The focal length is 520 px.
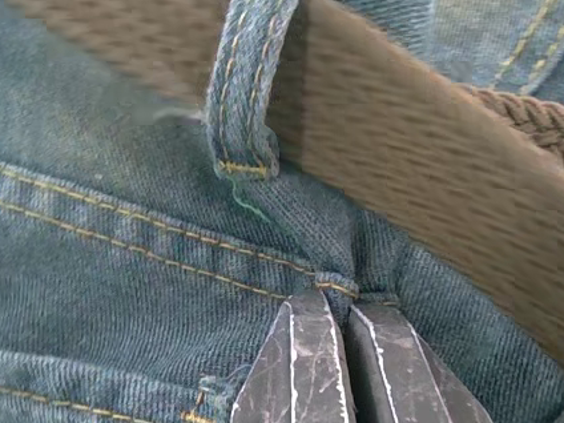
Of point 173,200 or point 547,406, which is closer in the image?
point 547,406

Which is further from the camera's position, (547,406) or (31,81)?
(31,81)

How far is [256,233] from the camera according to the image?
0.106 m

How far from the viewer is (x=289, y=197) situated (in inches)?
3.97

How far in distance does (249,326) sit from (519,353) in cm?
5.1

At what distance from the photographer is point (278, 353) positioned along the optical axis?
7.2 centimetres

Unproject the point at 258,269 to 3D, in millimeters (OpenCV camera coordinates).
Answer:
(-4, 12, 104)

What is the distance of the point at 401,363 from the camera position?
0.068 metres

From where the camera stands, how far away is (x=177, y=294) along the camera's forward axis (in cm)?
10.5

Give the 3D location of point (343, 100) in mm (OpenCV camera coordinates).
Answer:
(11, -19, 92)

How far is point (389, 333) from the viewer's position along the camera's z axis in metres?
0.076

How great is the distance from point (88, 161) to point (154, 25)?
0.032 metres

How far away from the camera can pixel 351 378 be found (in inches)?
3.11

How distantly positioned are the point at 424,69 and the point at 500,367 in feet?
0.179

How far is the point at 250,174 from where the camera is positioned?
100mm

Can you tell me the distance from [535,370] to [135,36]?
0.098 m

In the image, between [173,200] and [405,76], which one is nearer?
[405,76]

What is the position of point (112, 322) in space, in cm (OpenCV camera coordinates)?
(-3.4, 2.2, 10.4)

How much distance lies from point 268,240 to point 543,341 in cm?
5.5

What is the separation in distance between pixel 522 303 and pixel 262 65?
0.200ft

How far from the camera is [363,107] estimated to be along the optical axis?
9.1cm
